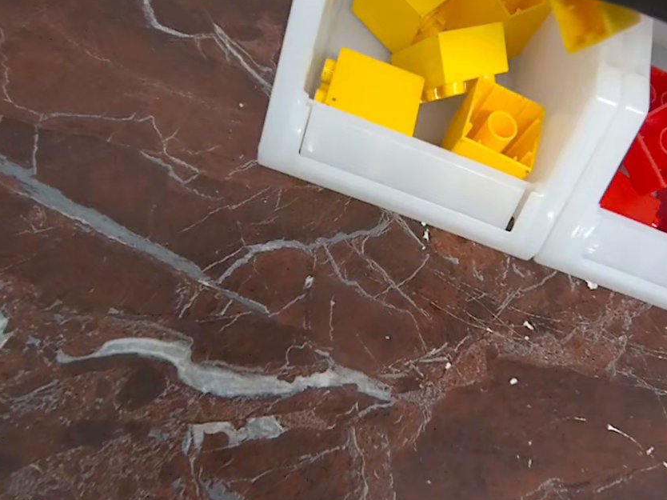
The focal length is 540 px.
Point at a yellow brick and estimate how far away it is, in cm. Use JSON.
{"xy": [455, 56], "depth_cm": 22.3}
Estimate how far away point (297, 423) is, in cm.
20.8
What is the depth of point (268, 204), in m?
0.23
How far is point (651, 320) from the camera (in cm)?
26.3
